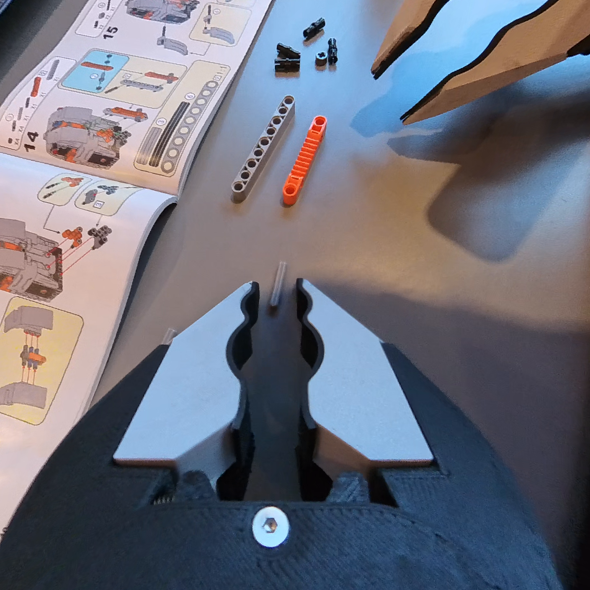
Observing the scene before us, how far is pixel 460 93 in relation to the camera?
0.16 metres

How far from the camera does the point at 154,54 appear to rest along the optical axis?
0.20 m

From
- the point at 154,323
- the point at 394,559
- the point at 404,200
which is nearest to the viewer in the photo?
the point at 394,559

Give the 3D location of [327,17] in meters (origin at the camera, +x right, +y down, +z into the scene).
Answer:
(0.020, -0.184, 0.220)

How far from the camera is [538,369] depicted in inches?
5.67

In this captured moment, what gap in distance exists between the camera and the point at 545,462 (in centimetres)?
13.1

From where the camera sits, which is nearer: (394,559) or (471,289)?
(394,559)

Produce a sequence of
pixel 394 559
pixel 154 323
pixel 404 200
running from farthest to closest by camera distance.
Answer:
pixel 404 200 > pixel 154 323 > pixel 394 559

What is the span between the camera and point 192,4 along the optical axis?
0.727 feet

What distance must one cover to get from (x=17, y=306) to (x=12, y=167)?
0.255 feet

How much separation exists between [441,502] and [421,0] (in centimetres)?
18.7

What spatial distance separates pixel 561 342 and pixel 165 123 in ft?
0.76

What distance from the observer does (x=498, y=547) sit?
0.165 ft

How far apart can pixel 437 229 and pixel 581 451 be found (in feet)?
0.38

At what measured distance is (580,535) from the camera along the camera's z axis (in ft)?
0.40

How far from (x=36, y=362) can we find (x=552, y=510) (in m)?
0.23

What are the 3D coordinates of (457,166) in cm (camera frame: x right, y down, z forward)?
(8.9, -7.0, 18.1)

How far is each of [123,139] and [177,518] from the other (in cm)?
19.3

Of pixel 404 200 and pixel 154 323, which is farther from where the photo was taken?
pixel 404 200

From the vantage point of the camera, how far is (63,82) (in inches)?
7.49

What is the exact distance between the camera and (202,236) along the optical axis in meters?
0.17

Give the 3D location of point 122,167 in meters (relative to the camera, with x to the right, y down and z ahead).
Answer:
(-0.097, -0.070, 0.171)
